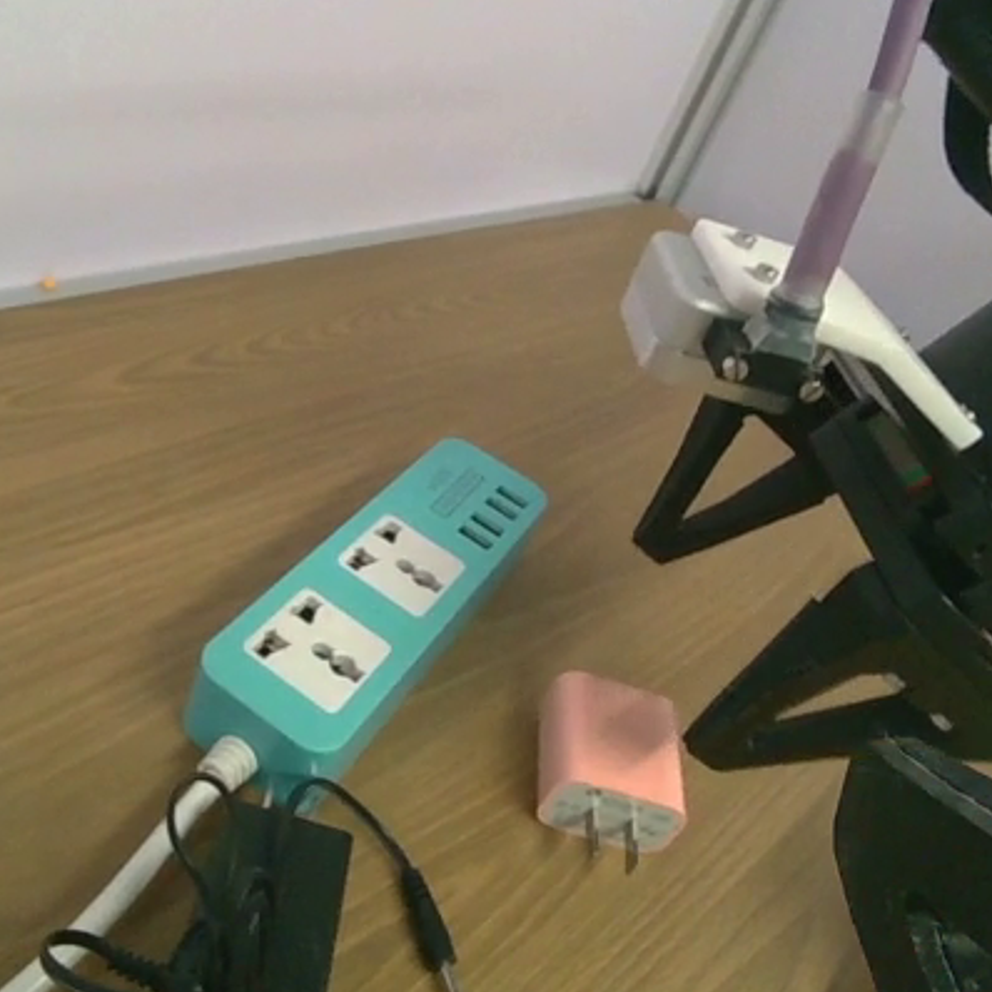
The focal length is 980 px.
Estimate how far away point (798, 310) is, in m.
0.214
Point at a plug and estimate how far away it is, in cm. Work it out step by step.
Location: (606, 734)
Edges: (539, 772), (681, 772)
Apparent size = 681 − 539 = 142 px
True size ≈ 4.3 cm
Distance = focal length × true size / apparent size = 980 × 4.3 / 142 = 29.7 cm
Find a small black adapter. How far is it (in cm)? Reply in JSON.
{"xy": [257, 950], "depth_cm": 20.5}
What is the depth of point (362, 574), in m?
0.316
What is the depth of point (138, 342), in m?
0.426
